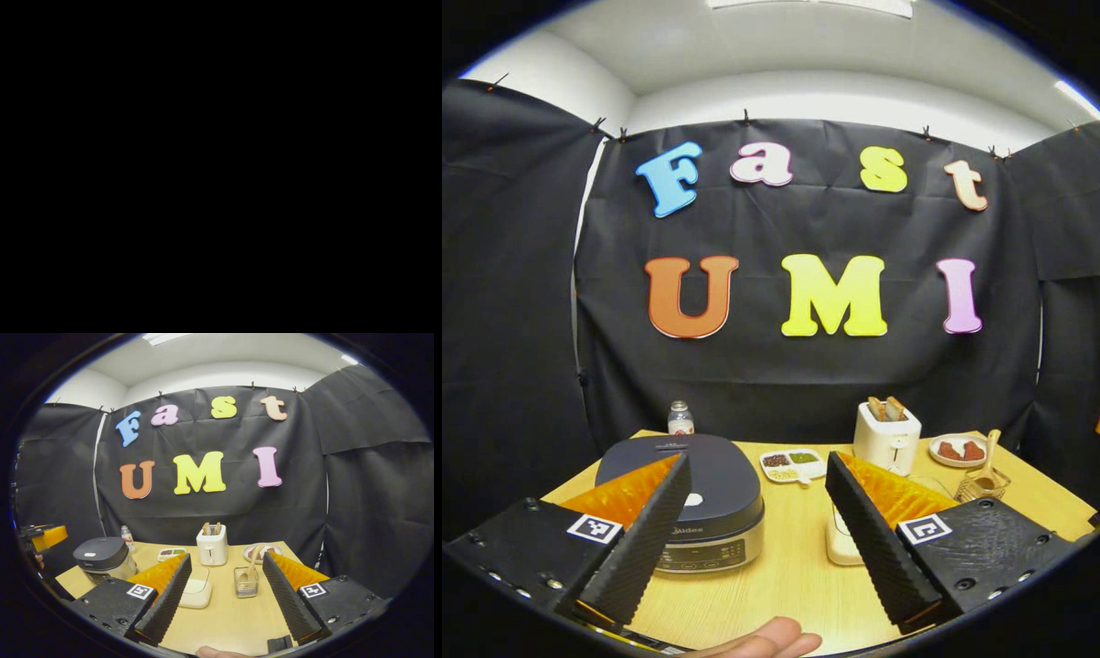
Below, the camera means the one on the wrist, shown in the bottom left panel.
1. So is the wooden spoon at 252,565 further from the camera than 920 millimeters, would you say? (Y/N)
N
2. So is the white toaster at 212,547 further from the camera than 1000 millimeters, would you say? (Y/N)
N
3. So is point 286,422 further from the camera than 2000 millimeters, would you say? (Y/N)
N
4. So is the small bottle at 127,538 further from the camera than 370 millimeters, would you say? (Y/N)
Y
5. So is point 204,502 further from the camera than 2000 millimeters, would you say? (Y/N)
N
